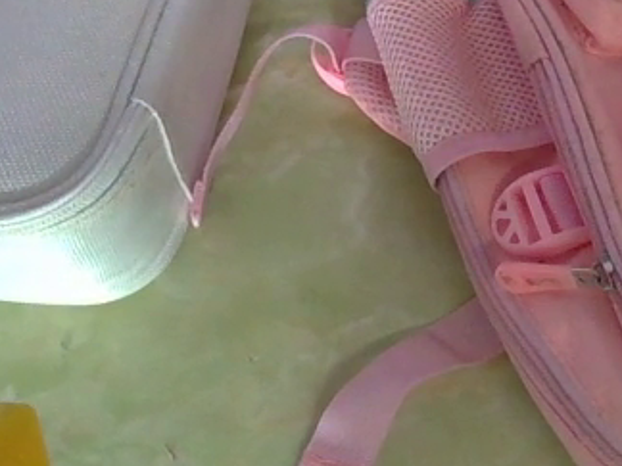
Quick one: depth of the spot at (96,413)? Tell me briefly.
Roughly 12.0 inches.
Looking at this photo, what's the depth of the spot at (139,213)? Answer in a sentence.
I'd say 10.6 inches.
How much distance lies between the spot at (156,33) and the spot at (139,213), point to point? Tell me briefly.
Around 2.5 inches, point to point.
Need depth of the spot at (519,10) from the camera. Tell me briefly.
Somewhere near 11.2 inches.
